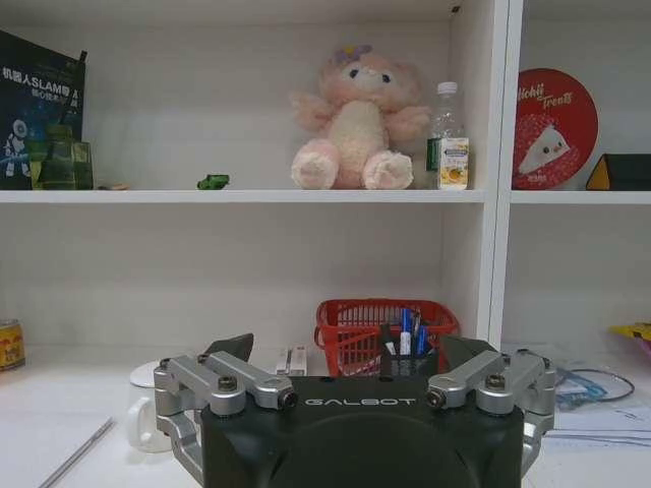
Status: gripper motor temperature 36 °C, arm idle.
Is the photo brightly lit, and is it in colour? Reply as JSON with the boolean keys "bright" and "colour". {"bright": true, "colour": true}
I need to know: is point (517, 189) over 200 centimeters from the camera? No.
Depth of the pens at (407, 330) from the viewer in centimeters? 65.2
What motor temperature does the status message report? The gripper motor temperature is 36 °C.
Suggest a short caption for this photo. Plush toy on a white shelf above a robot gripper
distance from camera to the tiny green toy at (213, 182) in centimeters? 72.8
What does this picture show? A black and silver gripper is in front of white shelves holding a pink plush toy, a clear bottle and other items, with a red basket, a white mug and pens on the surface below.
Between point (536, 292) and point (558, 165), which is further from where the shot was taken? point (536, 292)
